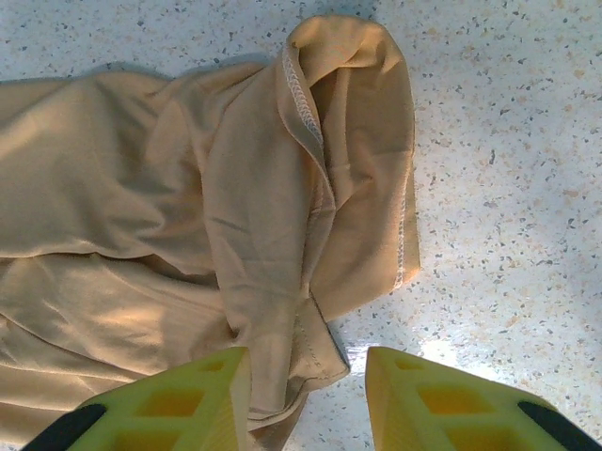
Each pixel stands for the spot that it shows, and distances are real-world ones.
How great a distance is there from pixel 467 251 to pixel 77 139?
24.2 cm

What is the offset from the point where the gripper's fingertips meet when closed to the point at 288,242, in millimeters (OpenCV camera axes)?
(-9, -27, 102)

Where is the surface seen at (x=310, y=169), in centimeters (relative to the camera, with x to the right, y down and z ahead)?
(0.4, -3.2, 19.6)

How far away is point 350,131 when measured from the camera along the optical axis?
7.68 inches

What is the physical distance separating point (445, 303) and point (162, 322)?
0.550 feet

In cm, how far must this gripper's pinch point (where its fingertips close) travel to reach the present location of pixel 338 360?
13.2

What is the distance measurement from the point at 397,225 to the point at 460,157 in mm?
51

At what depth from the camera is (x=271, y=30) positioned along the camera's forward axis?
0.202 meters

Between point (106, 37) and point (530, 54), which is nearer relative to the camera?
point (530, 54)

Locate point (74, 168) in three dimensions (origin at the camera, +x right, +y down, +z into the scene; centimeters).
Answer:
(-14.2, -3.8, 22.8)

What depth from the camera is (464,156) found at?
0.198m

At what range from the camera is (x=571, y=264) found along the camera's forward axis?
0.198 m

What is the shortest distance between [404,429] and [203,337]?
0.175 metres

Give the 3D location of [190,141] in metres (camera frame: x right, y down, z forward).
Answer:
(-0.064, -0.051, 0.211)

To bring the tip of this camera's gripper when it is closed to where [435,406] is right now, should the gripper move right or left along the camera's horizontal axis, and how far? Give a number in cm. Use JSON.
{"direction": "right", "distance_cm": 2.5}

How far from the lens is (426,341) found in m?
0.213

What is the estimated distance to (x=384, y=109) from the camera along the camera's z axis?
7.45 inches

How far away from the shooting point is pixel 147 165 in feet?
0.721

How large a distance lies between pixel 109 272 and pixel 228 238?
0.263 ft

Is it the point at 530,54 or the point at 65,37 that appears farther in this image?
the point at 65,37

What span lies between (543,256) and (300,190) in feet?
0.449

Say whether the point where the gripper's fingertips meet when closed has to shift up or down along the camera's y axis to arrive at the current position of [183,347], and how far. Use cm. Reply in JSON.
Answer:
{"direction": "down", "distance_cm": 3.6}

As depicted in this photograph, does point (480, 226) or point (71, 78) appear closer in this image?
point (480, 226)

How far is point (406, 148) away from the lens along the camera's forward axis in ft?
0.606

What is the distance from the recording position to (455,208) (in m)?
0.202
